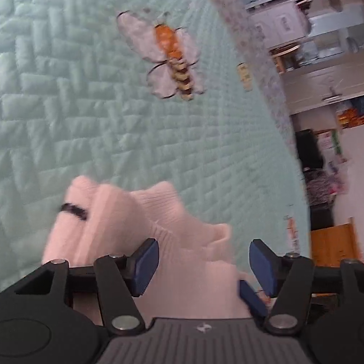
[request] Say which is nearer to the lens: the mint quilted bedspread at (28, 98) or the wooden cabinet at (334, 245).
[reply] The mint quilted bedspread.
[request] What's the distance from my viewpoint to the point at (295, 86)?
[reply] 280.0 cm.
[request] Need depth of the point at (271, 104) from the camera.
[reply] 110.4 cm.
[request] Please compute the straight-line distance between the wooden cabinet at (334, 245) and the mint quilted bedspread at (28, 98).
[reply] 161.9 cm.
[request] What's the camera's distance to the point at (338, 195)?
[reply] 201.2 cm.
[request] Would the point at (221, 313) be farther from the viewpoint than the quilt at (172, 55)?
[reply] No.
